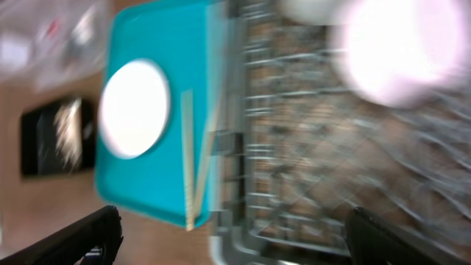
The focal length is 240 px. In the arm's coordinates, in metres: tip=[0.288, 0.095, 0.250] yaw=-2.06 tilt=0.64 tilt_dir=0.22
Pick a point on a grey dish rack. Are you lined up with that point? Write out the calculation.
Grey dish rack: at (327, 154)
Spot straight below the gripper: (315, 165)
Gap right in the image ≈ 0.015 m
Gap up in the image ≈ 0.016 m
Image right, in the arm's axes = (cos(yaw), sin(yaw)) = (cos(-2.06), sin(-2.06)) = (-0.470, -0.883)
Image up, in the arm's axes = (-sin(yaw), cos(yaw)) = (0.883, -0.470)
Move = gap right × image right + gap up × image up = 0.015 × (-0.470, -0.883) + 0.016 × (0.883, -0.470) = (0.007, -0.021) m
Target = tip + move = (0.288, 0.095) + (0.007, -0.021) = (0.295, 0.074) m
Distance to move = √(0.007² + (-0.021)²) = 0.022 m
Lined up (within 0.02 m)? 0.022 ≥ 0.02, so no
